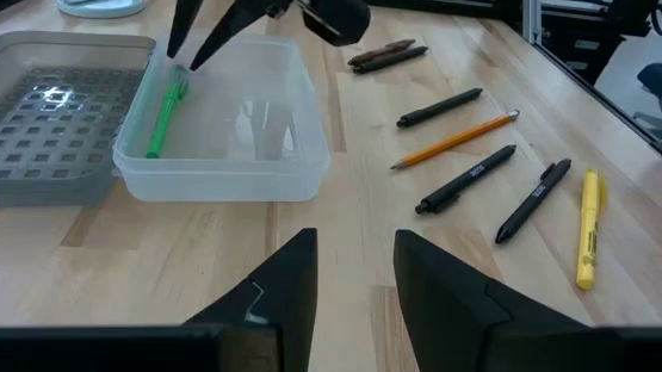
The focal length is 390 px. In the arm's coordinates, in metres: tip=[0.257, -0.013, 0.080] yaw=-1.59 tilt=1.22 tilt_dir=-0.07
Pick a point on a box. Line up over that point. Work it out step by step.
Box: pixel (259, 149)
Going straight down, the gripper lands: below the picture
Offset right in the picture: about -0.049 m
Offset up in the picture: about 0.187 m
Picture right, in the arm's axes = (cos(yaw), sin(yaw)) = (cos(-1.59), sin(-1.59)) = (-0.019, -1.000)
Picture up, in the arm's axes = (-sin(yaw), cos(yaw)) = (1.000, -0.019)
Move = offset right * picture right + offset up * picture up = -0.049 * (-0.019, -1.000) + 0.187 * (1.000, -0.019) = (0.188, 0.045) m
New position = tip + move = (0.257, -0.013) + (0.188, 0.045) = (0.445, 0.032) m
Distance to move = sqrt(0.188^2 + 0.045^2) = 0.193 m
Already lined up (within 0.02 m)? 0.193 >= 0.02, so no
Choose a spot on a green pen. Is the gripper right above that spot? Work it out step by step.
Green pen: pixel (166, 115)
Going straight down, the gripper lands: below the picture
Offset right in the picture: about -0.129 m
Offset up in the picture: about 0.208 m
Picture right, in the arm's axes = (cos(yaw), sin(yaw)) = (cos(-1.59), sin(-1.59)) = (-0.019, -1.000)
Picture up, in the arm's axes = (-sin(yaw), cos(yaw)) = (1.000, -0.019)
Move = offset right * picture right + offset up * picture up = -0.129 * (-0.019, -1.000) + 0.208 * (1.000, -0.019) = (0.210, 0.125) m
New position = tip + move = (0.257, -0.013) + (0.210, 0.125) = (0.467, 0.112) m
Distance to move = sqrt(0.210^2 + 0.125^2) = 0.244 m
Lined up (within 0.02 m)? 0.244 >= 0.02, so no
